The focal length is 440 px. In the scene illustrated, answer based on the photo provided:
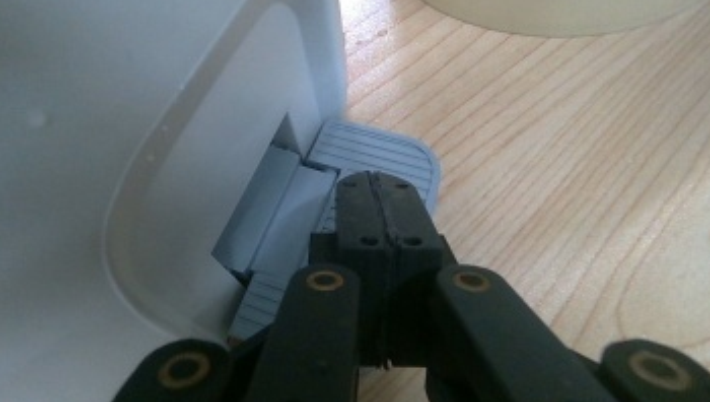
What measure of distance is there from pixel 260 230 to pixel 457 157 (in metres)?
0.067

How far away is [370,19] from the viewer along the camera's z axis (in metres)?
0.169

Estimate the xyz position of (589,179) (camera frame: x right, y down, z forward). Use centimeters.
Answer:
(6.6, -0.6, 12.8)

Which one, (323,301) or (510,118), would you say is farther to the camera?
(510,118)

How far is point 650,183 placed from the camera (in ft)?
0.412

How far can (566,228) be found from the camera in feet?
0.402

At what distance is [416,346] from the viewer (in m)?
0.081

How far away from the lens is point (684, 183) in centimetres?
12.5

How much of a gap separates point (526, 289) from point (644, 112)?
6.8 centimetres

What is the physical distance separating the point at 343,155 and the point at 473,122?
2.02 inches

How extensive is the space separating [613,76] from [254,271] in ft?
0.416

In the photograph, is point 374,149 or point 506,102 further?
point 506,102

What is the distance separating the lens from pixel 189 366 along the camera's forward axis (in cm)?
5.7

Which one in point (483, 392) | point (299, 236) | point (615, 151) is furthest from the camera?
point (615, 151)

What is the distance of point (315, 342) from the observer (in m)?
0.056

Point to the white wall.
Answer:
[49,147]

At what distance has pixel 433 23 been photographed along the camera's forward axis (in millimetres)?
164

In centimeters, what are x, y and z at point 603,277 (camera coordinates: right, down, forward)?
(6.3, 1.9, 11.6)
